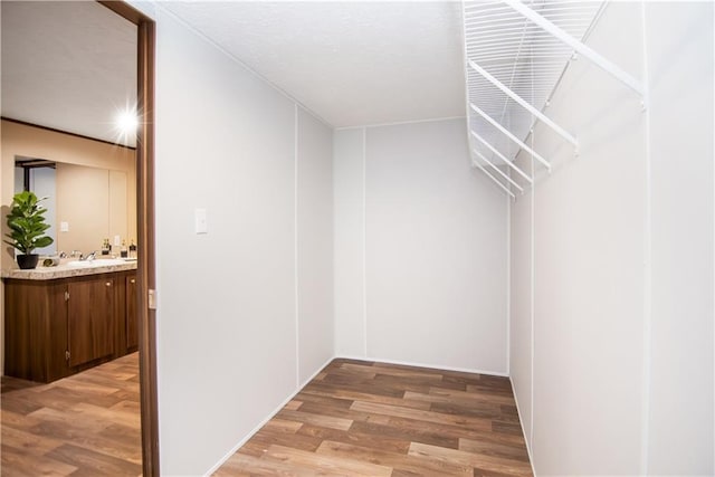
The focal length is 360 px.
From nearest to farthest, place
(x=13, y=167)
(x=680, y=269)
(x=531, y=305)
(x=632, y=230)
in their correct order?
(x=680, y=269) → (x=632, y=230) → (x=531, y=305) → (x=13, y=167)

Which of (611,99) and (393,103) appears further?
(393,103)

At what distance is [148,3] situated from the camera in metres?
1.58

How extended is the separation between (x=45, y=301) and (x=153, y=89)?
266 cm

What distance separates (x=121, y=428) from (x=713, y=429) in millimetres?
3016

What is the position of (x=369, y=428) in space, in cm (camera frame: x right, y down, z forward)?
(8, 127, 238)

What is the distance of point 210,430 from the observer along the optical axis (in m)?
1.96

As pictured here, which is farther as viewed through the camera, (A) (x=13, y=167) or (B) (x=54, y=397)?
(A) (x=13, y=167)

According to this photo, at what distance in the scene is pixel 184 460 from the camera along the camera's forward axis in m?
1.80

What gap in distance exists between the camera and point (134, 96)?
2.94 m

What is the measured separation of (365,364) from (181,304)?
2.20m

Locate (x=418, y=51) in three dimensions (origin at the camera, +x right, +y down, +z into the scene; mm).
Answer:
(350, -1073, 2051)

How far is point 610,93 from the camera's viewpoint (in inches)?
33.9

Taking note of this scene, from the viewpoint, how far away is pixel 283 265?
2688 mm

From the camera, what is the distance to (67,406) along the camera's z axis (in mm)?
2734

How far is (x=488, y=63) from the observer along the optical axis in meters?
1.68

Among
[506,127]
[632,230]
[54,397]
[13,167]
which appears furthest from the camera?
[13,167]

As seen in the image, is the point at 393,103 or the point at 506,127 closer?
the point at 506,127

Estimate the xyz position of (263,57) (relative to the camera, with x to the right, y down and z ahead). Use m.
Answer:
(-0.56, -1.08, 2.12)

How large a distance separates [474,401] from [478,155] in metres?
1.88

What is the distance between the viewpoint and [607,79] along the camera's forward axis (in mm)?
880

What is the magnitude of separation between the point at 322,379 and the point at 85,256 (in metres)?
3.20

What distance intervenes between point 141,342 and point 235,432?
885mm
